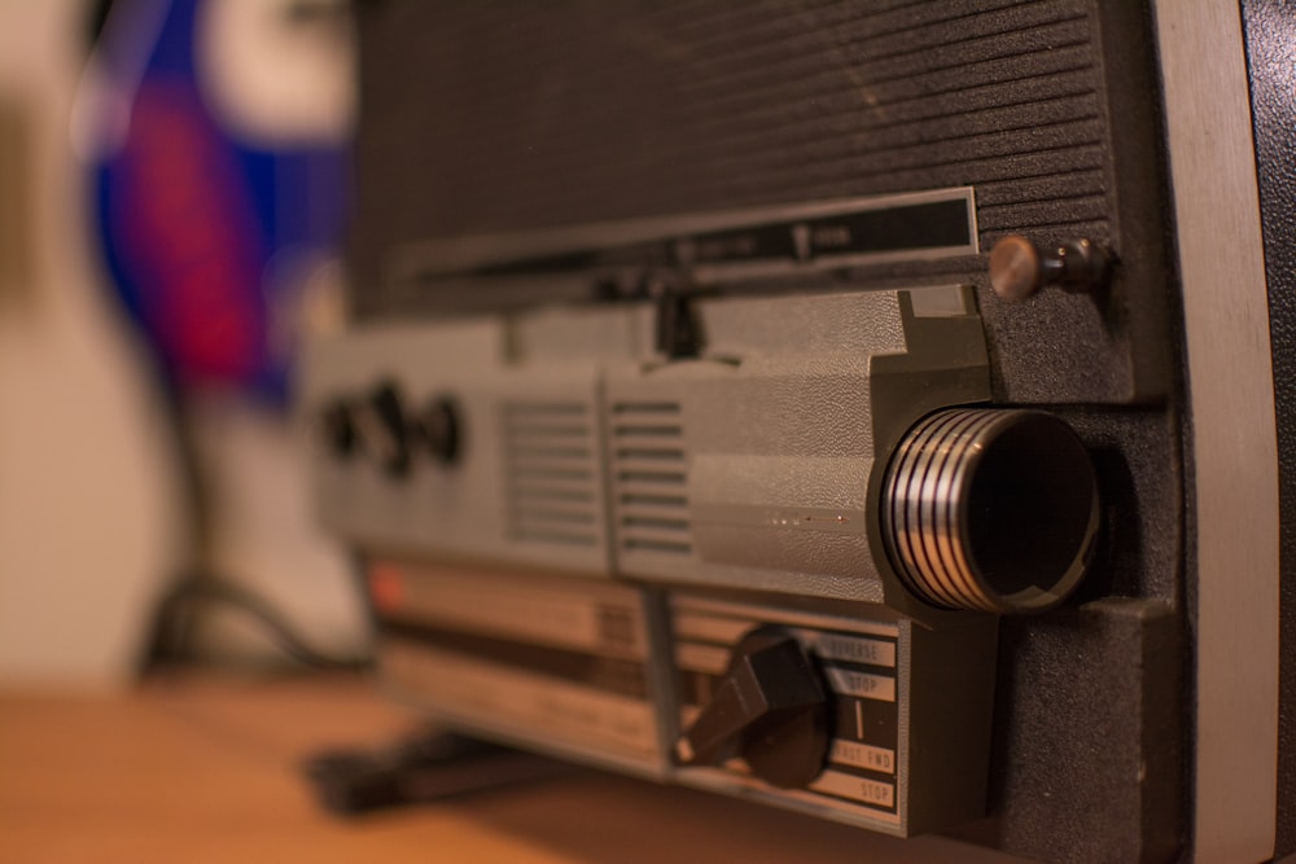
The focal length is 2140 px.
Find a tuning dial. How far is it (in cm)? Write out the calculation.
Pixel: (765, 713)
Edge pixels: (747, 763), (792, 636)
Apparent size = √((792 − 747)² + (763 − 636)²) = 135 px
True size ≈ 2.4 cm
Distance from the camera = focal length × true size / apparent size = 2140 × 2.4 / 135 = 38.0 cm
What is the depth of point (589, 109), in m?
0.454
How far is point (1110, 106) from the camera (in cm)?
35.0
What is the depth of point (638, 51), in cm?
44.0
